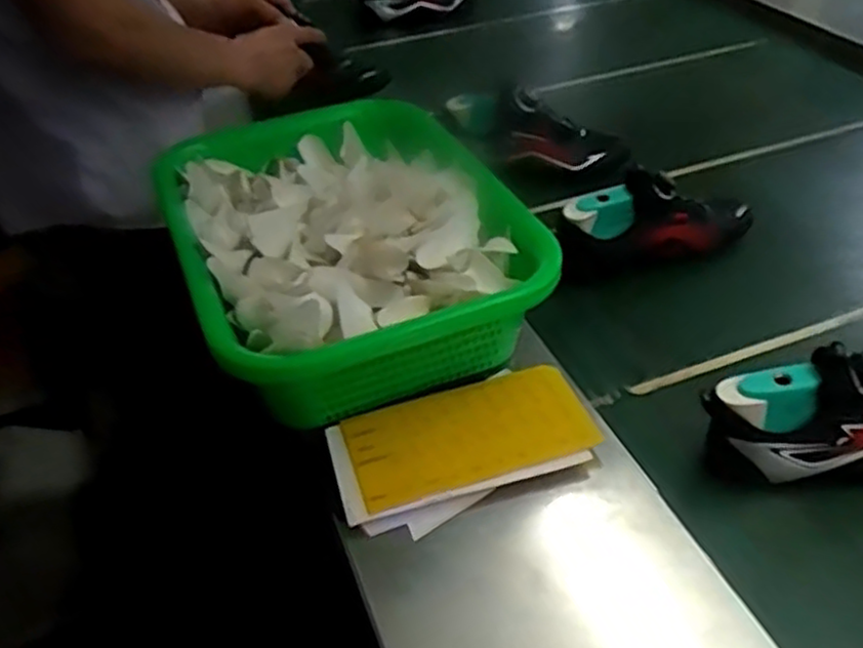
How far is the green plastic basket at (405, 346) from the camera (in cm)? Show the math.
Edge pixels: (206, 341), (551, 231)
Physical size ≈ 34.7 cm
Apparent size = √((551 - 206)² + (341 - 231)²) = 362 px
Focal length ≈ 760 px
Distance = focal length · physical size / apparent size = 760 · 34.7 / 362 = 72.9 cm
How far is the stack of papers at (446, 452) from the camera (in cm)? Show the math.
Edge pixels: (338, 492), (590, 414)
Physical size ≈ 21.2 cm
Apparent size = √((590 - 338)² + (492 - 414)²) = 264 px
Distance = focal length · physical size / apparent size = 760 · 21.2 / 264 = 61.0 cm
